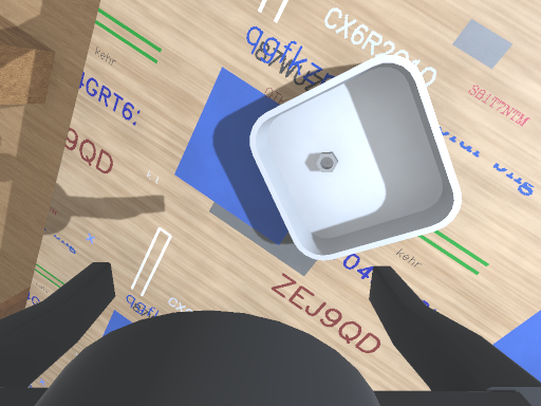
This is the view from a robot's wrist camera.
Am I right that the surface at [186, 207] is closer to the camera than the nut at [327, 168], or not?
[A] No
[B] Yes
A
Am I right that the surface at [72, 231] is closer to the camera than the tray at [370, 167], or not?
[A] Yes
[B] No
B
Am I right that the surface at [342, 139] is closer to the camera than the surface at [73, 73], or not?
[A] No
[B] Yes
B
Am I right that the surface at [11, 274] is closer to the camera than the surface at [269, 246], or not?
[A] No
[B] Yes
A
